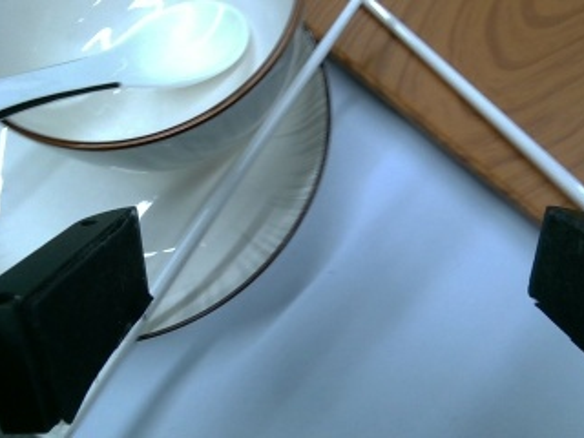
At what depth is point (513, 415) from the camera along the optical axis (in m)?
0.16

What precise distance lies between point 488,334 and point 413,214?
61mm

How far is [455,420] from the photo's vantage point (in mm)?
160

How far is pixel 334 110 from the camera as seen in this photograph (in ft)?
0.62

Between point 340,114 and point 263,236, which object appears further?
point 340,114

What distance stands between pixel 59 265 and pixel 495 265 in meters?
0.17

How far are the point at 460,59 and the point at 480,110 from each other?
0.03 meters

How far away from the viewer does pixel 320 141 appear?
0.16m

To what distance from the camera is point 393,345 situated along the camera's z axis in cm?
16.8

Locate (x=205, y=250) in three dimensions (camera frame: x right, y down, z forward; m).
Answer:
(-0.038, 0.014, 0.176)

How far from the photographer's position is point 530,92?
0.18 meters

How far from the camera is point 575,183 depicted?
167 mm

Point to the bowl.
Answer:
(104, 128)

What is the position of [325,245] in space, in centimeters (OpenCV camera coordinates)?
(1.6, 1.2, 18.0)

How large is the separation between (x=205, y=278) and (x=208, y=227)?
0.082ft

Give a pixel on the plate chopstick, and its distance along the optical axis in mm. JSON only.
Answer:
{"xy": [234, 183], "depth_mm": 181}

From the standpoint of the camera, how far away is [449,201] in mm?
178

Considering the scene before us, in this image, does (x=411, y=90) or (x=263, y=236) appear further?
(x=411, y=90)
